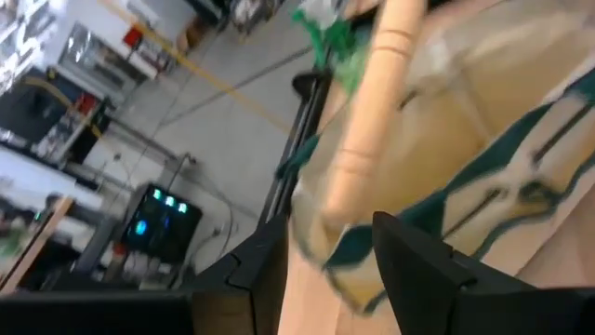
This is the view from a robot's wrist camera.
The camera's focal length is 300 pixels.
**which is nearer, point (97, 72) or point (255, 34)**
Point (255, 34)

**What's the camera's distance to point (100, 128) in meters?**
2.53 m

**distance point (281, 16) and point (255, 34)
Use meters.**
0.47 m

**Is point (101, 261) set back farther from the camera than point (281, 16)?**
Nope

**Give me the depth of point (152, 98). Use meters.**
5.12 m

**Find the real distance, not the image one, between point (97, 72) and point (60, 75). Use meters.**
3.09 m

